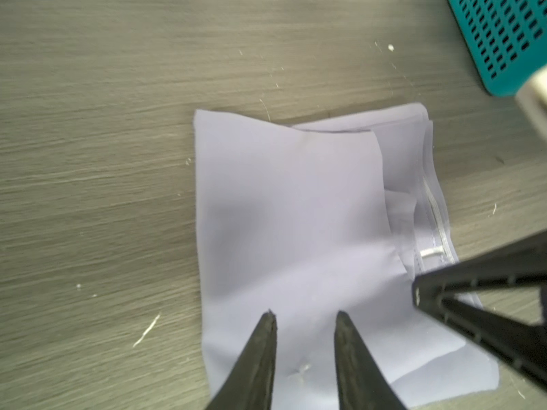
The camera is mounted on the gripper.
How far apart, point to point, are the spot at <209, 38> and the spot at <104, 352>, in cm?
Around 26.5 cm
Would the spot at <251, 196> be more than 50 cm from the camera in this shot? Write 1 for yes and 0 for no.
0
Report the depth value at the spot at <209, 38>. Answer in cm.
Around 23.7 cm
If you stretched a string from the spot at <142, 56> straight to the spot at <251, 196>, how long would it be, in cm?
Around 16.6 cm
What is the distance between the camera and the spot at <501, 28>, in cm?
Around 22.2 cm
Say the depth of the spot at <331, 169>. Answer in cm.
Around 19.0 cm
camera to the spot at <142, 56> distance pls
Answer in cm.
Around 22.7 cm
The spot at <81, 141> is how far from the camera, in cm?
Around 20.6 cm
